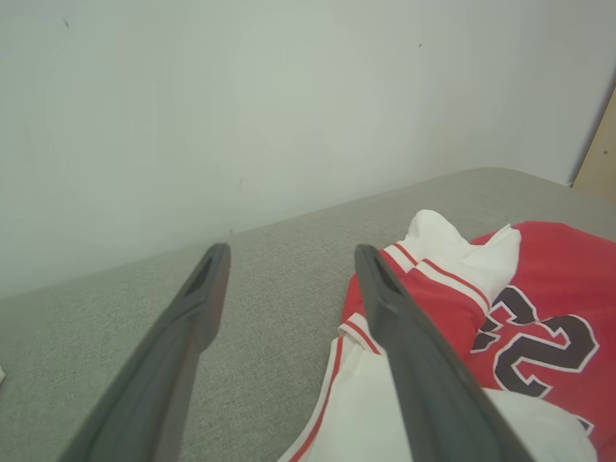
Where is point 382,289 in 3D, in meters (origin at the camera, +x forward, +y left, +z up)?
(0.089, -0.021, -0.017)

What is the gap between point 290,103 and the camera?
0.550 metres

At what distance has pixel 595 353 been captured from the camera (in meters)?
0.223

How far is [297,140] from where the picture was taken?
0.584 metres

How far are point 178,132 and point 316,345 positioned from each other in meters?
0.394

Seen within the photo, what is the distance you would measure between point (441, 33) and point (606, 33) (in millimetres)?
749

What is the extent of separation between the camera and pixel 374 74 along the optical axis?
61.6 centimetres

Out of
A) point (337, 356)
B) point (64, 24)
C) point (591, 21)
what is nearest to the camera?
point (337, 356)

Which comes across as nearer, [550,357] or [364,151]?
[550,357]

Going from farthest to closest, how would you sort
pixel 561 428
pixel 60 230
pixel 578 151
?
pixel 578 151
pixel 60 230
pixel 561 428

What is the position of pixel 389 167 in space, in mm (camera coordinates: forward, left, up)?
(735, -185, 144)

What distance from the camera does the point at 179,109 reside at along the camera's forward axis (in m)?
0.459

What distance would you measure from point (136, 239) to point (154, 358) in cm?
50.2

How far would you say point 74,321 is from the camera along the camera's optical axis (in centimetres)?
25.7

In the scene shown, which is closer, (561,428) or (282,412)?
(561,428)

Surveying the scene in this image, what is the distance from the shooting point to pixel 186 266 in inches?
13.33

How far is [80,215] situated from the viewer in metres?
0.440

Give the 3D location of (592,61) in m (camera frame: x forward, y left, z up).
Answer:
(1.004, -0.884, 0.526)

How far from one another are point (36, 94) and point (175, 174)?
0.201 metres

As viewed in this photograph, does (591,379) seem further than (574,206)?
No

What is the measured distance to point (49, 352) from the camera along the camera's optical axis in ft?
0.736

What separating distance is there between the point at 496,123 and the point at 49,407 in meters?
1.051

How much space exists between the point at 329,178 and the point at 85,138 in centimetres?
43.4
